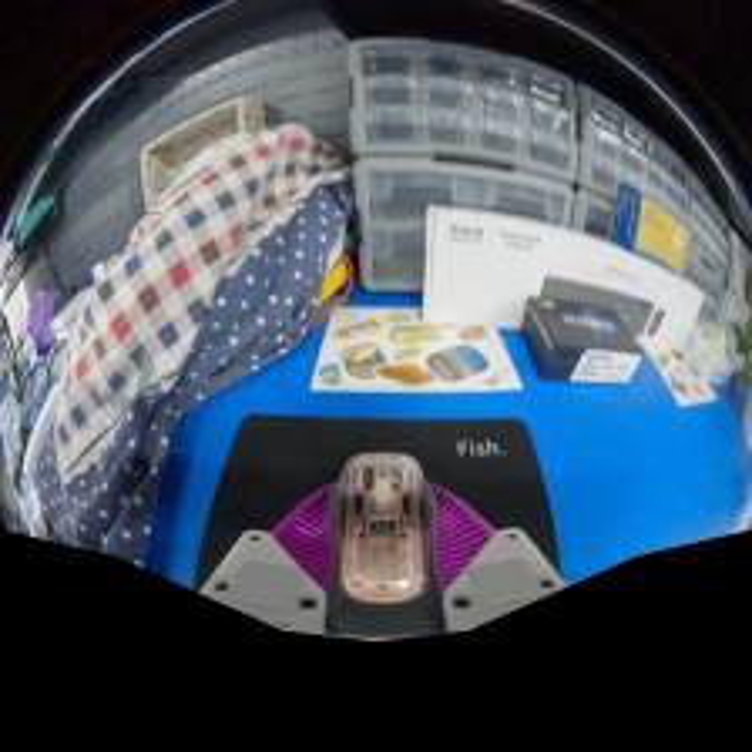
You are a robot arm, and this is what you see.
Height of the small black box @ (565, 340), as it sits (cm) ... 5
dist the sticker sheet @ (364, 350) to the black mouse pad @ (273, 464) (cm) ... 16
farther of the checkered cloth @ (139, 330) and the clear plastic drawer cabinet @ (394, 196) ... clear plastic drawer cabinet
